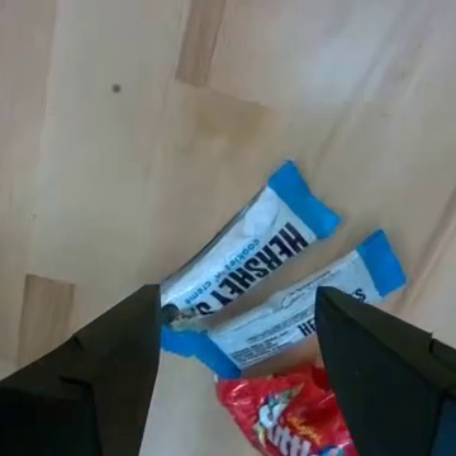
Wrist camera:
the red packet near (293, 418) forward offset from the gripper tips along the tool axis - 0.048 m.
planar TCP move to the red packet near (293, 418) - 0.030 m right and 0.086 m down.
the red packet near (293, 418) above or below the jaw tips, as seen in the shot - Below.
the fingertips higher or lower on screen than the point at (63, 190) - Lower.
